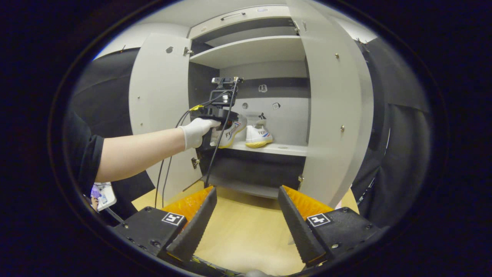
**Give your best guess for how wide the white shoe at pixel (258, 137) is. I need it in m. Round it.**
I'd say 0.08 meters.

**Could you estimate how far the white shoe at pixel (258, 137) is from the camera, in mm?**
The white shoe at pixel (258, 137) sits about 379 millimeters away.

